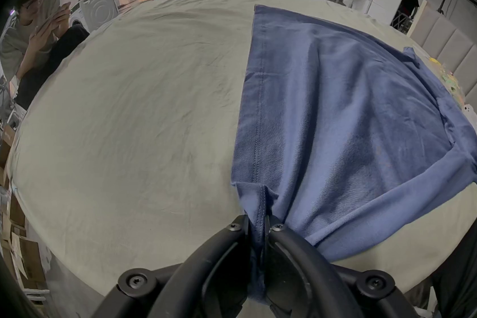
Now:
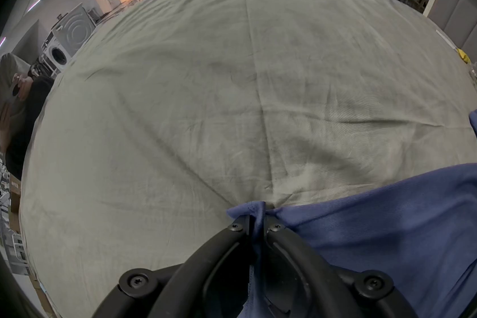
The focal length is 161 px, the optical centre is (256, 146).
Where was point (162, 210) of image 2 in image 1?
[234, 46]
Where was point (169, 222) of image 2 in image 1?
[237, 48]
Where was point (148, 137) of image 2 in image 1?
[225, 31]
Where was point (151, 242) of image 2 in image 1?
[223, 54]
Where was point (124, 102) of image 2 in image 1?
[203, 23]
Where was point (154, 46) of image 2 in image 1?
[217, 11]
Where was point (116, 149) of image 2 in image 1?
[201, 34]
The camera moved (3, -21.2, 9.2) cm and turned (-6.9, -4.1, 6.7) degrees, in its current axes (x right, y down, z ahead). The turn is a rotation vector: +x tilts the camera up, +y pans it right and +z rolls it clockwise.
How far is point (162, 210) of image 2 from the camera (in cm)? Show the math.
Match in image 1: (234, 46)
Lens distortion: too large to triangulate
Depth by eye ≈ 9.7 cm
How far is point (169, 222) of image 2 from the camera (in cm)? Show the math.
Match in image 1: (237, 48)
Lens distortion: too large to triangulate
Depth by eye ≈ 9.4 cm
